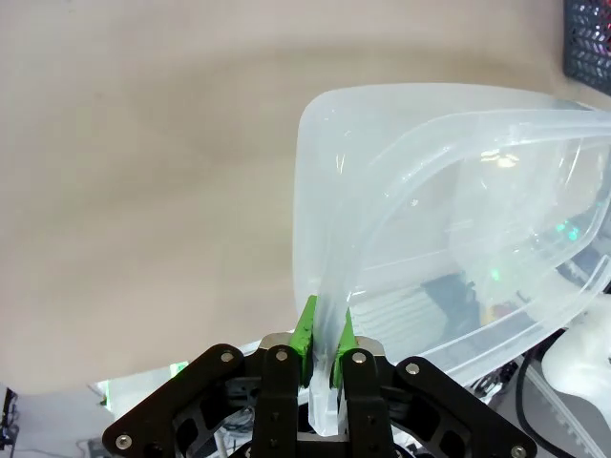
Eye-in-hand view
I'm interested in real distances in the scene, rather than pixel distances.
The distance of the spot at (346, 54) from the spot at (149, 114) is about eighteen centimetres.
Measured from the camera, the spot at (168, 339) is thirty-nine centimetres away.
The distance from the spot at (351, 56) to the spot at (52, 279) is thirty-seven centimetres.
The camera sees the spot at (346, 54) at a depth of twenty-eight centimetres.
